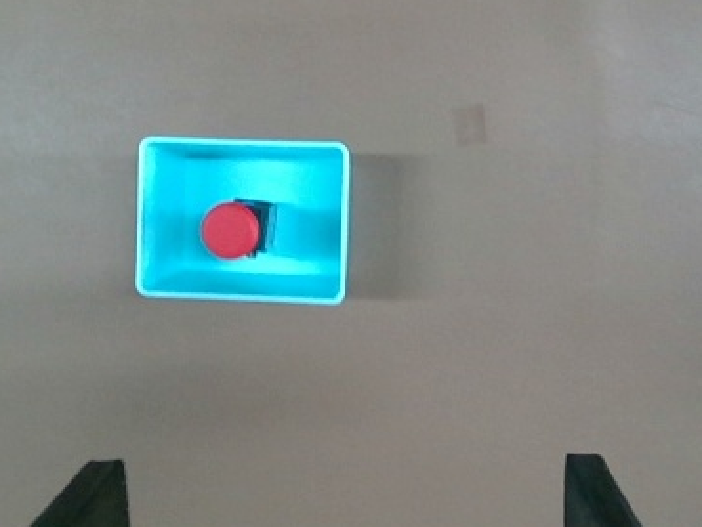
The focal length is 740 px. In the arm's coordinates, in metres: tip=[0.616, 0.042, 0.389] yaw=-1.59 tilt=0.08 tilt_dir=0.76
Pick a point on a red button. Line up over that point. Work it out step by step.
Red button: at (231, 226)
Going straight down, the gripper lands at: (416, 261)
Gap right in the image ≈ -0.119 m
Gap up in the image ≈ 0.035 m
Image right, in the arm's axes = (cos(yaw), sin(yaw)) = (cos(-1.59), sin(-1.59)) = (-0.019, -1.000)
Image up, in the arm's axes = (-sin(yaw), cos(yaw)) = (1.000, -0.019)
Move = gap right × image right + gap up × image up = -0.119 × (-0.019, -1.000) + 0.035 × (1.000, -0.019) = (0.037, 0.118) m
Goal = tip + move = (0.616, 0.042) + (0.037, 0.118) = (0.653, 0.160) m
Length of the move = √(0.037² + 0.118²) = 0.124 m
Already lined up (within 0.02 m)? 0.124 ≥ 0.02, so no
